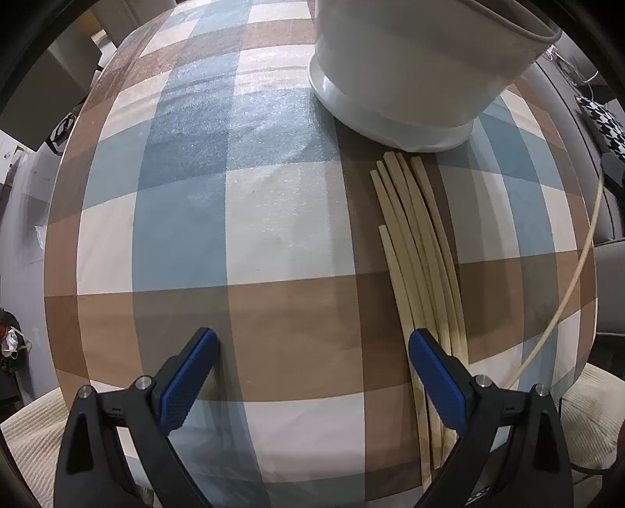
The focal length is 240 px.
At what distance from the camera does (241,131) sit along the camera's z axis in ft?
0.378

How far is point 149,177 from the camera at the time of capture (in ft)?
0.363

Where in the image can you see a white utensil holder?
(410, 78)

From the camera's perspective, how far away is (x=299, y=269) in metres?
0.108

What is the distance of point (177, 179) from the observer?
0.364ft

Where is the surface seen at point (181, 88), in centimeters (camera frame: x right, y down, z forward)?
(-9.5, -12.9, 11.9)

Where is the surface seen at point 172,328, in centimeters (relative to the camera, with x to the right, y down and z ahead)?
(-7.0, 3.1, 10.3)

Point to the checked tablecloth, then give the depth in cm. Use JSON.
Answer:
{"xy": [243, 219], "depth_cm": 11.0}

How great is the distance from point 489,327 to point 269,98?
188 millimetres

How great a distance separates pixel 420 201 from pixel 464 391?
0.091 meters

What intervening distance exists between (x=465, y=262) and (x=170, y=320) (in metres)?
0.156

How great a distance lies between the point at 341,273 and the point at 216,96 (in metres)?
0.136

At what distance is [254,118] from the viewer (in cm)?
11.6

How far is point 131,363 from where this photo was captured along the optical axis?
0.099 m

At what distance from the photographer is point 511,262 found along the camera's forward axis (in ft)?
0.371

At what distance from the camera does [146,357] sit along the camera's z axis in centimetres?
10.0
